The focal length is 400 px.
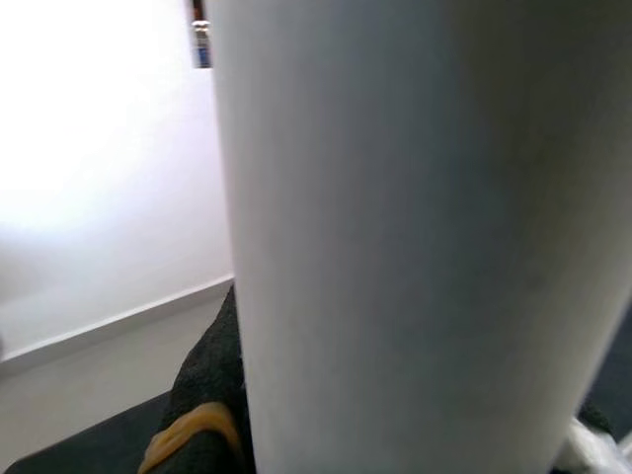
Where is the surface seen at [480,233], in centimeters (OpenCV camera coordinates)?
(1.4, 0.0, 3.3)

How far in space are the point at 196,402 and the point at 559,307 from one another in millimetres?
52

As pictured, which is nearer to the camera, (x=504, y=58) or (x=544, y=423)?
(x=504, y=58)

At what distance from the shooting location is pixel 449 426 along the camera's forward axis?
1.85 inches

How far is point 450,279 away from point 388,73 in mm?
18

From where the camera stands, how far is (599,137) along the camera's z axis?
0.100 ft

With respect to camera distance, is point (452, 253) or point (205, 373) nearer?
point (452, 253)

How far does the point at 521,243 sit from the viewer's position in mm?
34

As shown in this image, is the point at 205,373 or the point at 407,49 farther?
the point at 205,373

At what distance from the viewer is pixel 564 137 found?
0.03m

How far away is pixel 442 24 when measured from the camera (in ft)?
0.09

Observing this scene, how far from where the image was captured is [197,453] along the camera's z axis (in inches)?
2.24

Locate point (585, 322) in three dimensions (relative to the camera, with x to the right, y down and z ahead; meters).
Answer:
(0.028, 0.009, 0.041)

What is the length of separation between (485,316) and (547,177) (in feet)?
0.04

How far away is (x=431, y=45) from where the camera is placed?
28 millimetres

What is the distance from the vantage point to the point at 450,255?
34 mm

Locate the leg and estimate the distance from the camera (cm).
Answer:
(415, 237), 3.5 cm
